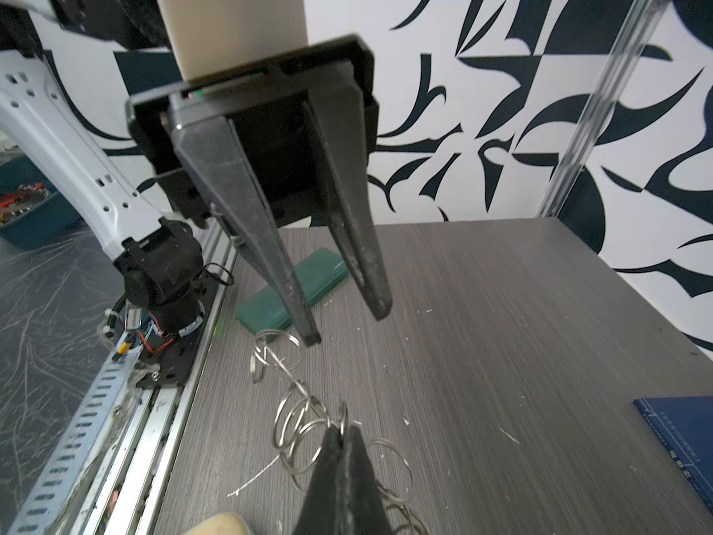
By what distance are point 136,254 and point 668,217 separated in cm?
79.8

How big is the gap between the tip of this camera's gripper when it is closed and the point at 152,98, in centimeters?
13.7

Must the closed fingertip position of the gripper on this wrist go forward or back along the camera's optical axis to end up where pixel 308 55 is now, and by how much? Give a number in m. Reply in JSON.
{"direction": "forward", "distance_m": 0.029}

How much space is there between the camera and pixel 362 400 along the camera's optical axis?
372 mm

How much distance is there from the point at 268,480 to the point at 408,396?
182 mm

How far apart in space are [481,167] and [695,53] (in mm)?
326

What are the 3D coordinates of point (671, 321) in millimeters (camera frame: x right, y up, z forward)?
(523, -85, 525)

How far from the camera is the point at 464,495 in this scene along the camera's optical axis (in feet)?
0.998

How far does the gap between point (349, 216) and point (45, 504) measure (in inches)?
16.34

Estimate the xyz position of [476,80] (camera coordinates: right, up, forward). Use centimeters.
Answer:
(22.8, 33.5, 59.2)

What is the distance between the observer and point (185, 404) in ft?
1.166

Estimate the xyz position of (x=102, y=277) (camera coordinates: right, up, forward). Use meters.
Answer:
(-0.445, -0.016, 0.502)

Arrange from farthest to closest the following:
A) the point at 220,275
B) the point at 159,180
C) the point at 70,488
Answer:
the point at 220,275
the point at 70,488
the point at 159,180

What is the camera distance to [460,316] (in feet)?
1.579

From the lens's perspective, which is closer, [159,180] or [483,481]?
[159,180]

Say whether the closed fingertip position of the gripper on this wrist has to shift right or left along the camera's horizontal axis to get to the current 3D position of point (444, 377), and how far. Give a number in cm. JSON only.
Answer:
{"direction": "right", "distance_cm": 12.0}

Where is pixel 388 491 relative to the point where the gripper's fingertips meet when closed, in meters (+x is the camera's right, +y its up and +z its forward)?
(0.037, -0.157, 0.203)

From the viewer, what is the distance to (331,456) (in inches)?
3.08

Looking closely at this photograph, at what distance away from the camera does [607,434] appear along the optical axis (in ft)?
1.176

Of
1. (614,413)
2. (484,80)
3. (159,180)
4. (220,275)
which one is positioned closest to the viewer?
(159,180)

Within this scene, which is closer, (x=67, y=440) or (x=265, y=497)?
(x=265, y=497)

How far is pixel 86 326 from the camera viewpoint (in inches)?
16.78

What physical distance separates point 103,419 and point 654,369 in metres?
0.709

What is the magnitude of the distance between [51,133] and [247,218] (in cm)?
34.5

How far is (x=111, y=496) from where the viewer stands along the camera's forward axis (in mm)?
285

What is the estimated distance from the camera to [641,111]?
56.7cm
